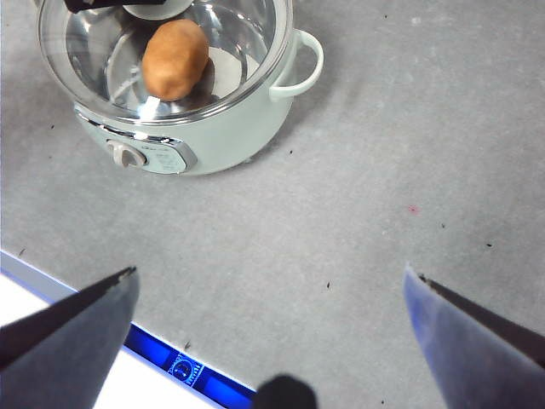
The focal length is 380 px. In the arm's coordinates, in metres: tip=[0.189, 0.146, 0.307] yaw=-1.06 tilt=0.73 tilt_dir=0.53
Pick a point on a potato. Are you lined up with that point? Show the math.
Potato: at (174, 60)
Where the gripper would land if lowered vertically: (278, 323)
Offset right in the picture ≈ -0.107 m
Offset up in the picture ≈ 0.246 m
Picture right, in the arm's axes = (cos(yaw), sin(yaw)) = (cos(-1.06), sin(-1.06)) = (0.489, -0.872)
Picture up, in the arm's axes = (-sin(yaw), cos(yaw)) = (0.872, 0.489)
Move = offset right × picture right + offset up × picture up = -0.107 × (0.489, -0.872) + 0.246 × (0.872, 0.489) = (0.162, 0.214) m
Goal = tip + move = (0.189, 0.146) + (0.162, 0.214) = (0.351, 0.360) m
Length of the move = √(0.162² + 0.214²) = 0.268 m
Lined up (within 0.02 m)? 0.268 ≥ 0.02, so no
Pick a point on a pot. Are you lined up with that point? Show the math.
Pot: at (205, 132)
Where the gripper would land if lowered vertically: (278, 323)
Offset right in the picture ≈ -0.071 m
Offset up in the picture ≈ 0.164 m
Picture right, in the arm's axes = (cos(yaw), sin(yaw)) = (cos(-1.06), sin(-1.06)) = (0.489, -0.872)
Picture up, in the arm's axes = (-sin(yaw), cos(yaw)) = (0.872, 0.489)
Move = offset right × picture right + offset up × picture up = -0.071 × (0.489, -0.872) + 0.164 × (0.872, 0.489) = (0.108, 0.142) m
Goal = tip + move = (0.189, 0.146) + (0.108, 0.142) = (0.297, 0.288) m
Length of the move = √(0.108² + 0.142²) = 0.178 m
Lined up (within 0.02 m)? 0.178 ≥ 0.02, so no
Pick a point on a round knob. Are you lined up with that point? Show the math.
Round knob: at (125, 155)
Where the gripper would land if lowered vertically: (278, 323)
Offset right in the picture ≈ -0.152 m
Offset up in the picture ≈ 0.150 m
Picture right, in the arm's axes = (cos(yaw), sin(yaw)) = (cos(-1.06), sin(-1.06)) = (0.489, -0.872)
Picture up, in the arm's axes = (-sin(yaw), cos(yaw)) = (0.872, 0.489)
Move = offset right × picture right + offset up × picture up = -0.152 × (0.489, -0.872) + 0.150 × (0.872, 0.489) = (0.056, 0.206) m
Goal = tip + move = (0.189, 0.146) + (0.056, 0.206) = (0.245, 0.352) m
Length of the move = √(0.056² + 0.206²) = 0.213 m
Lined up (within 0.02 m)? 0.213 ≥ 0.02, so no
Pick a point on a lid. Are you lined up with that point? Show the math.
Lid: at (94, 48)
Where the gripper would land if lowered vertically: (278, 323)
Offset right in the picture ≈ -0.206 m
Offset up in the picture ≈ 0.281 m
Picture right, in the arm's axes = (cos(yaw), sin(yaw)) = (cos(-1.06), sin(-1.06)) = (0.489, -0.872)
Picture up, in the arm's axes = (-sin(yaw), cos(yaw)) = (0.872, 0.489)
Move = offset right × picture right + offset up × picture up = -0.206 × (0.489, -0.872) + 0.281 × (0.872, 0.489) = (0.144, 0.317) m
Goal = tip + move = (0.189, 0.146) + (0.144, 0.317) = (0.333, 0.463) m
Length of the move = √(0.144² + 0.317²) = 0.348 m
Lined up (within 0.02 m)? 0.348 ≥ 0.02, so no
